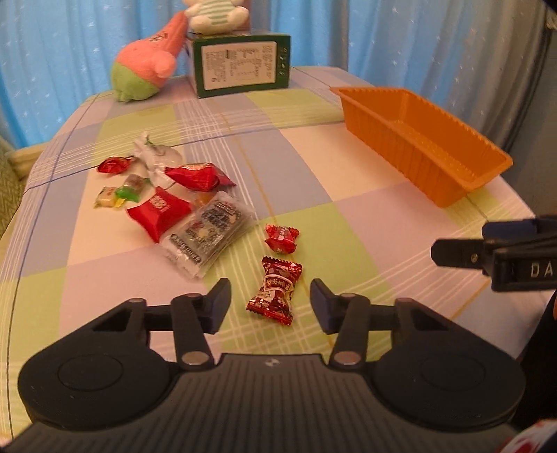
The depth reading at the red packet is 0.222 meters.
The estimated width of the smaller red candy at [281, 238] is 0.024 meters.
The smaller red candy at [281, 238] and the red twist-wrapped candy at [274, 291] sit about 0.049 meters from each other.
